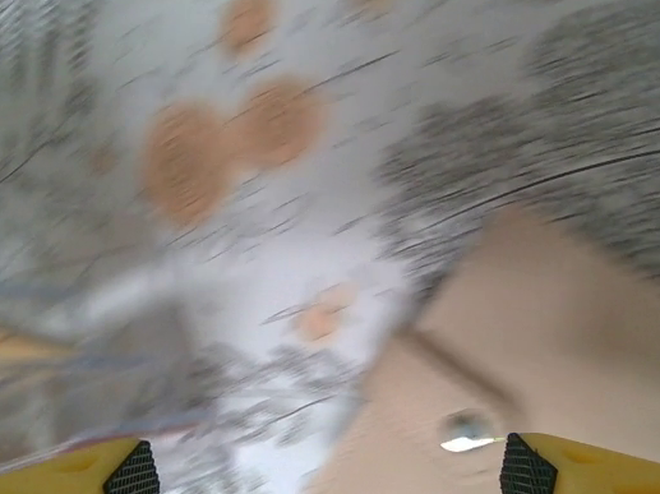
Along the camera's viewing axis, the surface at <378, 374> is 155 mm out.
From the viewpoint of this photo, the surface at <241, 337> is 175 mm away.
Between the surface at <203, 42> and the surface at <535, 204>, the nearer to the camera turns out to be the surface at <535, 204>.
